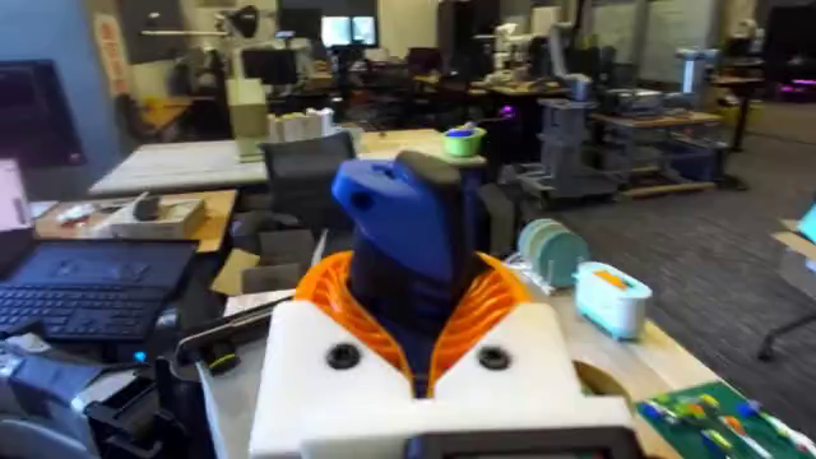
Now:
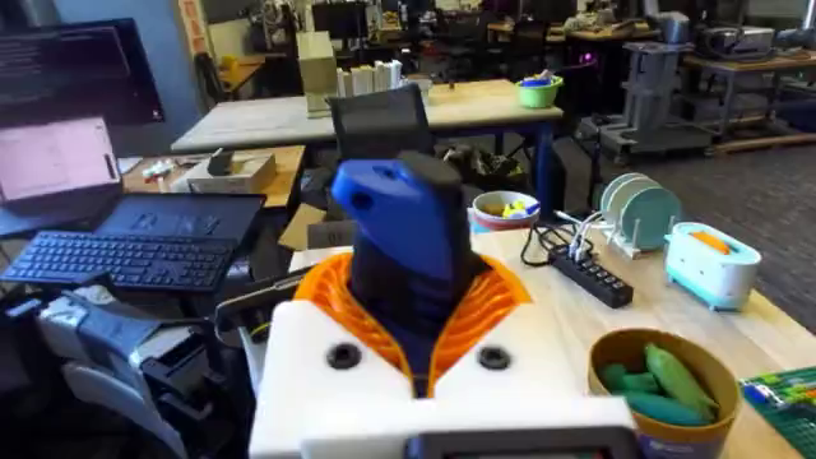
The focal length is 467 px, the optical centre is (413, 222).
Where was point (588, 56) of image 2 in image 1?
[507, 109]
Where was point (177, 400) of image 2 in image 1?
[125, 441]
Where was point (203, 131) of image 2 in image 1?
[124, 175]
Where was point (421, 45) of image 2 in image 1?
[351, 93]
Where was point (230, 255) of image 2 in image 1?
[160, 302]
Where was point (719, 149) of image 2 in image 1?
[625, 195]
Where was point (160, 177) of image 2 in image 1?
[78, 223]
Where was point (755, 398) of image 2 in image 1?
[651, 414]
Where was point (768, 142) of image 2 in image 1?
[664, 189]
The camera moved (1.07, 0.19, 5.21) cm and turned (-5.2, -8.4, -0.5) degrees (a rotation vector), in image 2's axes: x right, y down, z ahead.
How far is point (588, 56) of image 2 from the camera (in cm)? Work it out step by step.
Match in image 1: (507, 109)
Lens distortion: small
With the camera's turn undone = (507, 109) rotated by (5.2, 8.4, 0.5) degrees = (586, 58)
Disparity in x = 586 - 588 = -2 px, too small to triangulate
Estimated depth ~ 370.9 cm
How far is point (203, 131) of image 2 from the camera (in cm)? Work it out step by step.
Match in image 1: (124, 175)
Lens distortion: small
With the camera's turn undone = (124, 175) rotated by (5.2, 8.4, 0.5) degrees = (209, 135)
Disparity in x = 209 - 203 = 6 px, too small to triangulate
Estimated depth ~ 195.2 cm
